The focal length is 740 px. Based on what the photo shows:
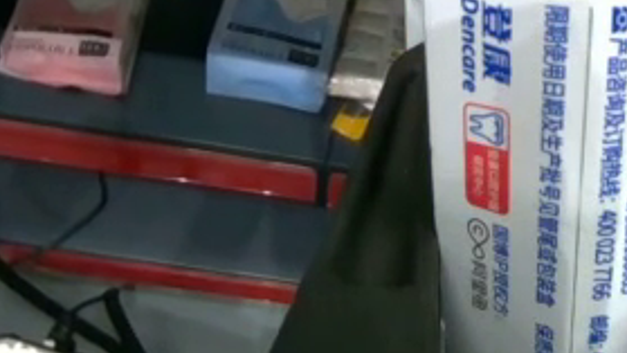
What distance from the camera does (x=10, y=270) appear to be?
1159 mm

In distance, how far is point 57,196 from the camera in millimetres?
1149

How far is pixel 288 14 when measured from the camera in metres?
0.762

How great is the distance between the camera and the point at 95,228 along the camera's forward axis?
1147mm

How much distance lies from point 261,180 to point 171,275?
16.40 inches

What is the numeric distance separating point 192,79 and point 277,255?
40.7 centimetres

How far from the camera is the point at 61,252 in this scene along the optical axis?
3.743 ft

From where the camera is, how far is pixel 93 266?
3.789ft

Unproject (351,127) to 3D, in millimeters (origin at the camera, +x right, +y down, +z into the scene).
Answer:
(38, -51, 763)

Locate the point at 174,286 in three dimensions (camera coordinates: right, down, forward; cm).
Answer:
(-20.0, 15.8, 116.9)

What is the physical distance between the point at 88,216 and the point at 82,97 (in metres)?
0.392

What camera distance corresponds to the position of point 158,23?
800 mm

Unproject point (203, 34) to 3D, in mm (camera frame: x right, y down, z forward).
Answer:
(-115, -150, 798)

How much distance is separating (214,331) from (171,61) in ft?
1.747

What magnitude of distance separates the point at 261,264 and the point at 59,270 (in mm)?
296

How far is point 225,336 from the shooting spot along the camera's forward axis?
1.189 metres

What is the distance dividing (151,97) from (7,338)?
46.1cm

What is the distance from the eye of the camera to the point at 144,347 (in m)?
1.193
